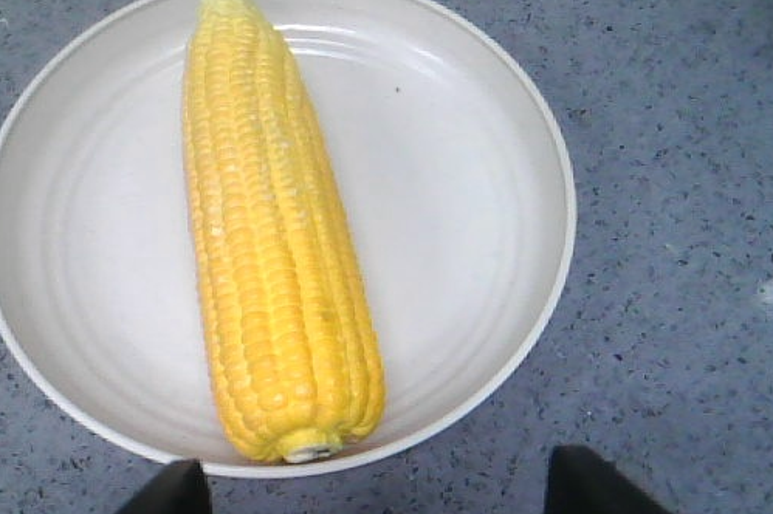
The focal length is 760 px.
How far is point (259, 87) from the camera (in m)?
0.244
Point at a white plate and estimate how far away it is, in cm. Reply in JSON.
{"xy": [450, 157], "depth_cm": 28.4}
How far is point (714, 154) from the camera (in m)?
0.294
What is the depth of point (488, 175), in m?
0.279
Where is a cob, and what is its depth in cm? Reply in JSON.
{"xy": [295, 367], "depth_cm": 20.0}
